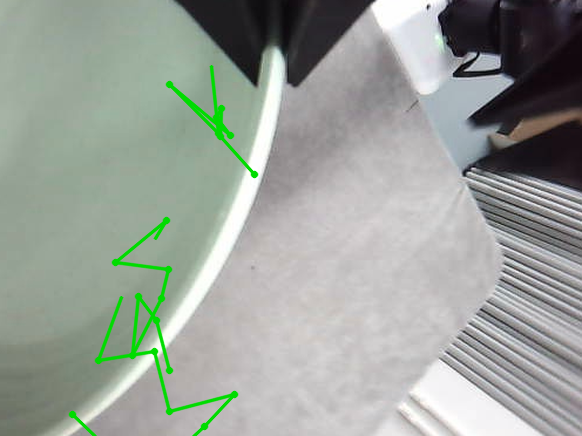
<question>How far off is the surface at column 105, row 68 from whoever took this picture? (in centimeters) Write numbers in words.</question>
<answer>sixteen centimetres</answer>
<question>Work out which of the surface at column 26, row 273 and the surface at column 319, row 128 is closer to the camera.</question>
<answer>the surface at column 26, row 273</answer>
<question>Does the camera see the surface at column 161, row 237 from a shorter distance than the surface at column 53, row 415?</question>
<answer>no</answer>
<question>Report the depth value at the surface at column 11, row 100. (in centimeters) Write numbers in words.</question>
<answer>seventeen centimetres</answer>
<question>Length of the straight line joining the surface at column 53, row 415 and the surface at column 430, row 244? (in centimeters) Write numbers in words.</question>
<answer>fifty-seven centimetres</answer>
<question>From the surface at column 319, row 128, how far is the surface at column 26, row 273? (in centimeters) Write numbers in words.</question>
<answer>thirty-eight centimetres</answer>
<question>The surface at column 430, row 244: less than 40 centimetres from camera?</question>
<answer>no</answer>
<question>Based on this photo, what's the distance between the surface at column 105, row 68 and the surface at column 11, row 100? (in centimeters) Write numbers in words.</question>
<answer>four centimetres</answer>
